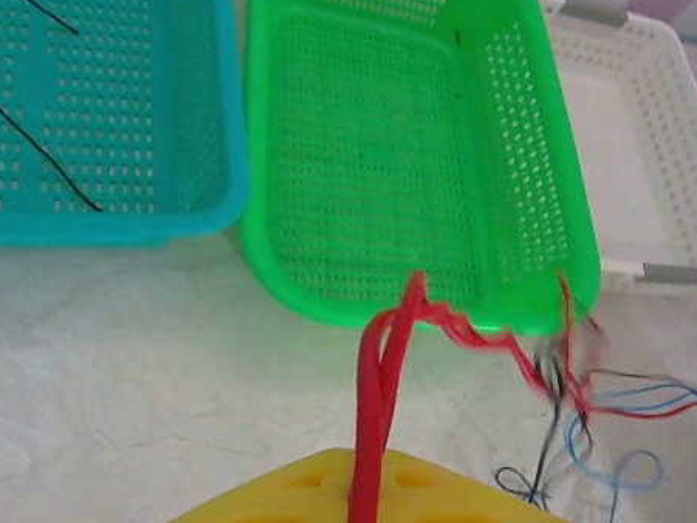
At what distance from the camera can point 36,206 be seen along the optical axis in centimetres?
41.8

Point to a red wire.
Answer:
(361,500)

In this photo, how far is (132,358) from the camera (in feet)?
1.328

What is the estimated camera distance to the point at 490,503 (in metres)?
0.073

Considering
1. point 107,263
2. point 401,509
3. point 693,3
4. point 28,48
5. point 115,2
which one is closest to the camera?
point 401,509

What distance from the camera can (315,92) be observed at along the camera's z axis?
0.539 metres

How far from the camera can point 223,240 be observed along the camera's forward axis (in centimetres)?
45.9

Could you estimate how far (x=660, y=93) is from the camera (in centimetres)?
64.2

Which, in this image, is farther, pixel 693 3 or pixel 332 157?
pixel 693 3

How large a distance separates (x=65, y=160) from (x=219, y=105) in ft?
0.444

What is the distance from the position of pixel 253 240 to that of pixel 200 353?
10.8 centimetres

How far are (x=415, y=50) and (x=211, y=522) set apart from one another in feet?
1.941

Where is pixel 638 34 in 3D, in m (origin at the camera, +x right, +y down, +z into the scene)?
(0.309, -0.242, 0.636)

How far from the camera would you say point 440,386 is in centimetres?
47.2

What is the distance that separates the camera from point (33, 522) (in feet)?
1.154

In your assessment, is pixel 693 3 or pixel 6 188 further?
pixel 693 3

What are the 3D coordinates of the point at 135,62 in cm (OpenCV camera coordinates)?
(-17.2, -16.1, 48.9)

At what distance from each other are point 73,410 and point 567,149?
405 millimetres
